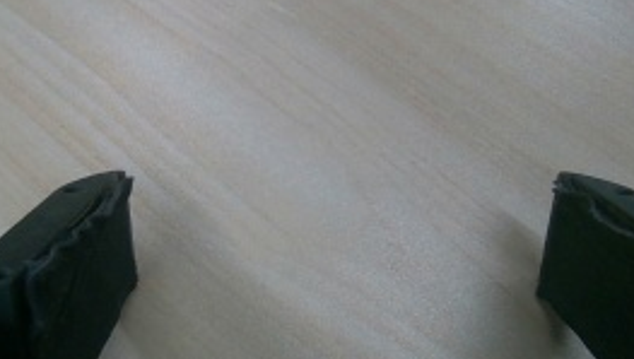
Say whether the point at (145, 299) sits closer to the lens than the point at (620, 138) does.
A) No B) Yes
B) Yes
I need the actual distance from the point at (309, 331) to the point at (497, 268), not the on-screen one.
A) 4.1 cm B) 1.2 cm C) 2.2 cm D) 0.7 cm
A) 4.1 cm
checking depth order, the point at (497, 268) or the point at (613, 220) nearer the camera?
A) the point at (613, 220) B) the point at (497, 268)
A) the point at (613, 220)
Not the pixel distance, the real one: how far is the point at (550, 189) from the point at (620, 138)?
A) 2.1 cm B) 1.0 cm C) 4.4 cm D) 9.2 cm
A) 2.1 cm
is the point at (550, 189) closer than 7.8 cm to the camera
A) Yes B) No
B) No
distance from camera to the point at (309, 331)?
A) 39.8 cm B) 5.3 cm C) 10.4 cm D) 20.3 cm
C) 10.4 cm
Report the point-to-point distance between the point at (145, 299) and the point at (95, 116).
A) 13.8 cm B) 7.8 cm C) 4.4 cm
C) 4.4 cm
